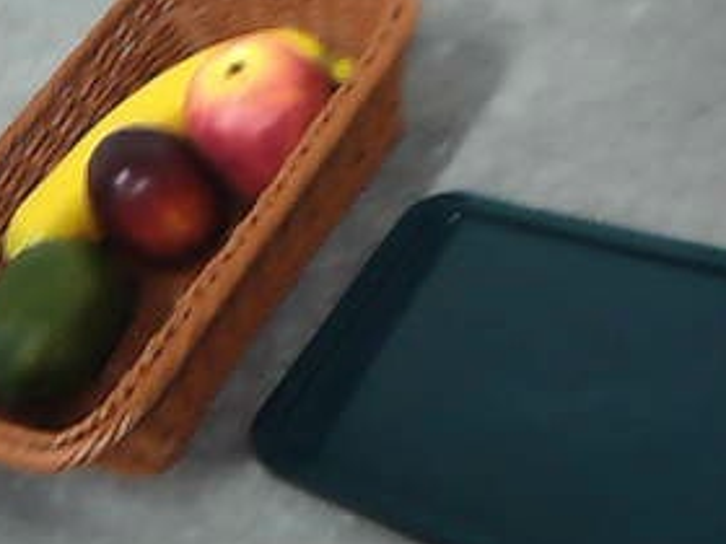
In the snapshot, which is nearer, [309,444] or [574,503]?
[574,503]

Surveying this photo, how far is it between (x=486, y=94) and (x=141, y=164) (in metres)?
0.17

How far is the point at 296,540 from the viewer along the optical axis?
1.516 feet

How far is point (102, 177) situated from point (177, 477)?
0.14 m

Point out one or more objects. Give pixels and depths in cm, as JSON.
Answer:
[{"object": "dark tray", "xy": [646, 433], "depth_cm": 42.6}, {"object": "avocado", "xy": [47, 322], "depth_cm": 52.4}, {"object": "dark maroon fruit", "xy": [154, 192], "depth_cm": 54.5}, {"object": "red-orange fruit", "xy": [257, 104], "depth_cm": 54.2}, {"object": "banana", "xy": [53, 205], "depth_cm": 58.1}]

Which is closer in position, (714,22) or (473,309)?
(473,309)

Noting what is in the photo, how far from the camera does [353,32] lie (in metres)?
0.60

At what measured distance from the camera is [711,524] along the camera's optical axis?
0.39 meters

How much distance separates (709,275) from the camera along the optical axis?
1.524 feet

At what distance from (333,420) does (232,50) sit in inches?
7.35

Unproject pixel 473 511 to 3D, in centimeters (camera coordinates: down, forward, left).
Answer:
(9.1, 43.4, -4.1)

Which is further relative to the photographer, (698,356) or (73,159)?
(73,159)

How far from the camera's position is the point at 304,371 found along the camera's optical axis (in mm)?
514

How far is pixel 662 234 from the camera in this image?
1.596 feet

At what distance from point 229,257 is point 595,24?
0.780 ft

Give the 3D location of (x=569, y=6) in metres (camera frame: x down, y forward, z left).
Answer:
(-0.139, 0.624, -0.109)

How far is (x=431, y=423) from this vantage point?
47.0 cm

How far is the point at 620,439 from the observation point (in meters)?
0.43
